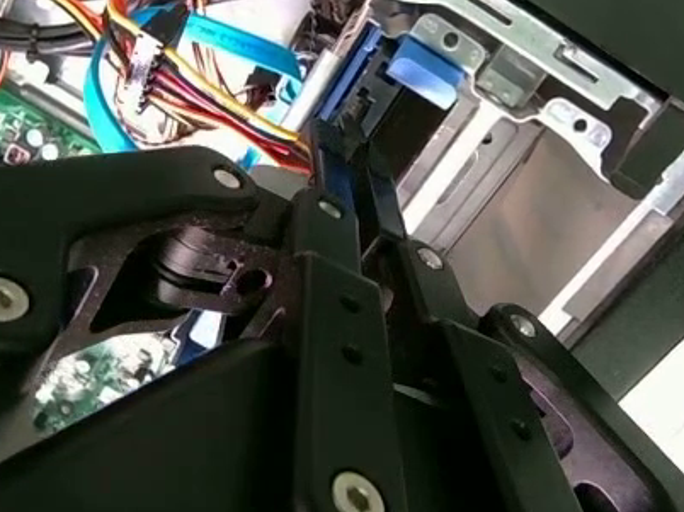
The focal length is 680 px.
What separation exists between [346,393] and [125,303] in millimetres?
49

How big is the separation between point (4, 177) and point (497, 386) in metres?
0.072

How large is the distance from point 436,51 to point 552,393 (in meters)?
0.080

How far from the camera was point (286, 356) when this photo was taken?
3.45 inches

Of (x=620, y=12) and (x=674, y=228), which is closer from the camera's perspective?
(x=620, y=12)

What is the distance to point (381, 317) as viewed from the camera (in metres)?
0.095

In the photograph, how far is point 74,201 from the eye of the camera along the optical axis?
3.42 inches

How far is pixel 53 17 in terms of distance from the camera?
0.873 feet

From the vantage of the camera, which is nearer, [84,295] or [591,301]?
[84,295]

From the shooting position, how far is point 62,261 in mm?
77

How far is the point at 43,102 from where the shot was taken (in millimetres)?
312

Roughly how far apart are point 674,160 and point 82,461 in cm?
13.4

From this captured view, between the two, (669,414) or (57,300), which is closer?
(57,300)

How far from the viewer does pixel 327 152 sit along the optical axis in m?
0.151

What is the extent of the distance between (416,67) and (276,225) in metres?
0.053

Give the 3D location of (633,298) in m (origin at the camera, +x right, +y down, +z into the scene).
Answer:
(0.066, 0.009, 0.157)

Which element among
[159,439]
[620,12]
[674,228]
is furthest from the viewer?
[674,228]

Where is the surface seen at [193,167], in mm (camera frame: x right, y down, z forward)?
(-24, -15, 109)

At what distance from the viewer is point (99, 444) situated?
0.218 ft

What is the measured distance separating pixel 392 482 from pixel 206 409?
0.022 metres

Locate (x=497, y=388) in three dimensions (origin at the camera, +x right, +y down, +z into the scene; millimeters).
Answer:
(21, 18, 96)

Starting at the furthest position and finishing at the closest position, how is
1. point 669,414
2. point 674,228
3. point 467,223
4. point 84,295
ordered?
point 669,414 > point 467,223 > point 674,228 > point 84,295

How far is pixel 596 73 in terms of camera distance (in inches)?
5.55
